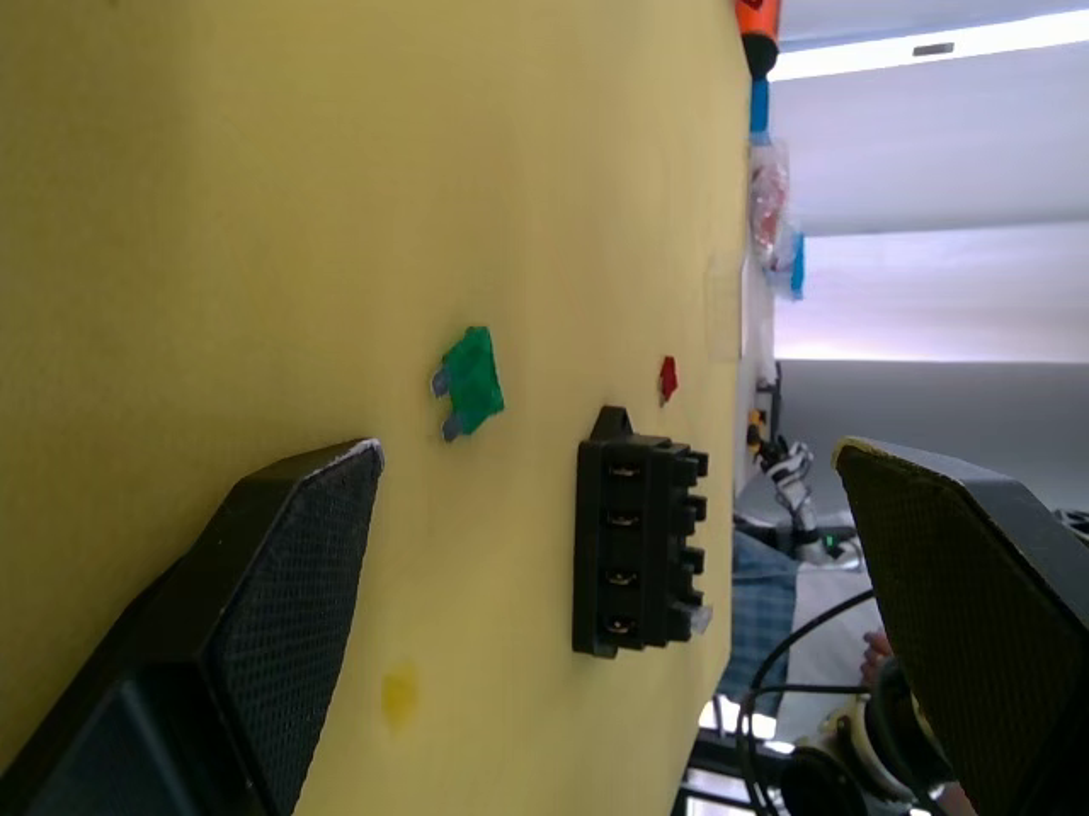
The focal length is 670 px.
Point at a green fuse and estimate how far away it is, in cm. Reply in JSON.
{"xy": [467, 374], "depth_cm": 12.6}
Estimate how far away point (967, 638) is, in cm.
6.9
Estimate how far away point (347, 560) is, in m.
0.084
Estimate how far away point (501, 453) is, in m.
0.147
